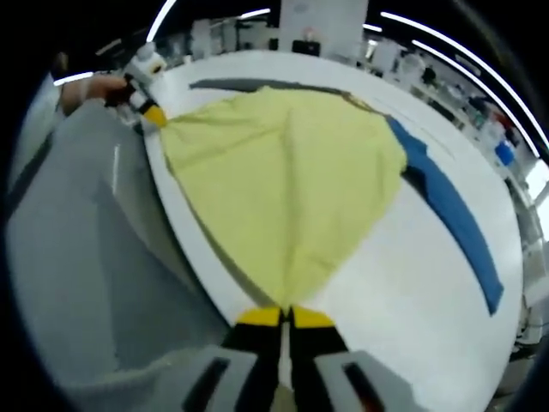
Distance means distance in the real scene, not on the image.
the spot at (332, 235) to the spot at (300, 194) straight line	0.051 meters.
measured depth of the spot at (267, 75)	0.424 meters.
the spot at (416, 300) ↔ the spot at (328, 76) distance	0.700 meters.
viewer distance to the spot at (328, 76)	0.482 meters.
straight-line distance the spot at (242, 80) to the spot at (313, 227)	0.497 meters.
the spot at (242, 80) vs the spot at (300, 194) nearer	The spot at (300, 194).
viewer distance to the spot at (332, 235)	0.150 meters.
